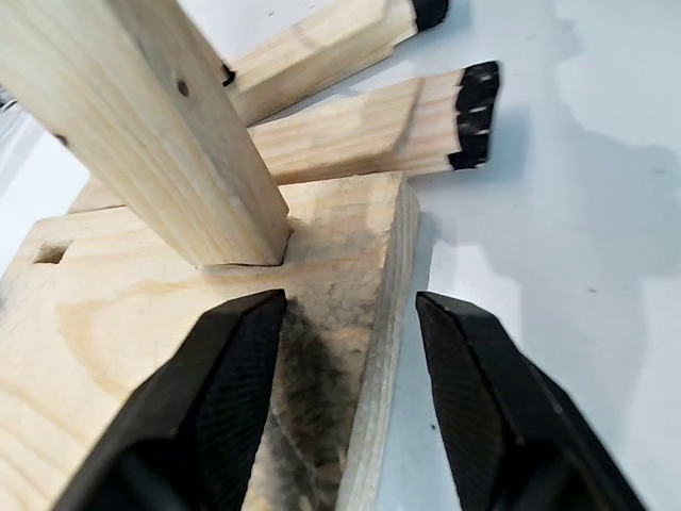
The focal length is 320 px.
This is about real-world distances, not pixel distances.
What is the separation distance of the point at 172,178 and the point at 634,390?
5.57 inches

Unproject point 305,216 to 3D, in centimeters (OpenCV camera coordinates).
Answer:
(-1.5, -2.2, 11.4)

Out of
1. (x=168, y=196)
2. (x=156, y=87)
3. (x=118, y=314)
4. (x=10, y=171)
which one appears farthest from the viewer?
(x=10, y=171)

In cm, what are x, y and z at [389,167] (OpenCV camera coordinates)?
(1.7, -4.5, 13.2)

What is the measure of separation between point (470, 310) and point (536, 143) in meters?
0.099

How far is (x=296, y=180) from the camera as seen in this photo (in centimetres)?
14.5

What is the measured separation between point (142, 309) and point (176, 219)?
0.144 ft

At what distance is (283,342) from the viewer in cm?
9.5

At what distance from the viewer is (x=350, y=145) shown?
0.136m

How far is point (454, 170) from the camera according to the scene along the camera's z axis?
0.141m

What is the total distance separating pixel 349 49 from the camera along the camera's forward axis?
0.186 metres

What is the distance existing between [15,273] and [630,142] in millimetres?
306

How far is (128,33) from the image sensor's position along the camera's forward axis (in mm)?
63

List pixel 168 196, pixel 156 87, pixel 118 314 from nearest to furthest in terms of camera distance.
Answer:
pixel 156 87
pixel 168 196
pixel 118 314

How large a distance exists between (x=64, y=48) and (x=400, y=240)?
3.81 inches

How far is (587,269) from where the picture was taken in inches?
4.22

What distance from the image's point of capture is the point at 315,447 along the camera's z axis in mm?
80

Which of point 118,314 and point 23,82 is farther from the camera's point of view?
point 118,314

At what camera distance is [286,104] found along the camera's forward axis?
8.20 inches

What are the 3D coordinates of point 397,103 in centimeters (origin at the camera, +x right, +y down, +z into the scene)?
(2.1, -7.4, 13.6)

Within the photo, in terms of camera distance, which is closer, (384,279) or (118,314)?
(384,279)

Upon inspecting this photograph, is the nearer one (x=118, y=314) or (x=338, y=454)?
(x=338, y=454)

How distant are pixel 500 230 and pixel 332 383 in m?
0.087
